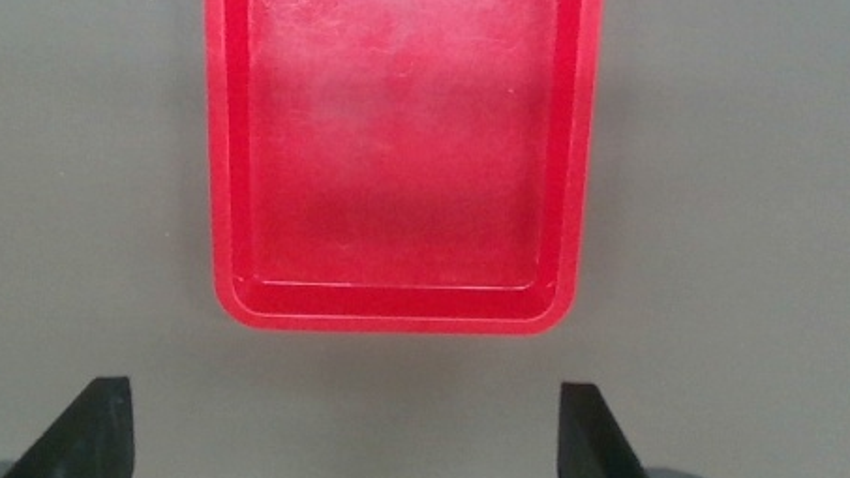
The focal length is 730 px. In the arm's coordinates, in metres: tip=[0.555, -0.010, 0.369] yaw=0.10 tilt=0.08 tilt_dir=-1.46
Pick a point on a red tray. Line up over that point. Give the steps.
Red tray: at (402, 17)
Where the gripper would land: (380, 114)
Gap right in the picture: about 0.016 m
Gap up in the picture: about 0.070 m
Picture right, in the arm's axes = (cos(yaw), sin(yaw)) = (cos(0.10), sin(0.10)) = (0.995, 0.100)
Picture up, in the arm's axes = (-sin(yaw), cos(yaw)) = (-0.100, 0.995)
Move = gap right * picture right + gap up * picture up = 0.016 * (0.995, 0.100) + 0.070 * (-0.100, 0.995) = (0.009, 0.071) m
Goal = tip + move = (0.555, -0.010) + (0.009, 0.071) = (0.564, 0.061) m
Length of the move = sqrt(0.009^2 + 0.071^2) = 0.072 m
Lined up before the move (within 0.02 m)? 0.072 >= 0.02, so no
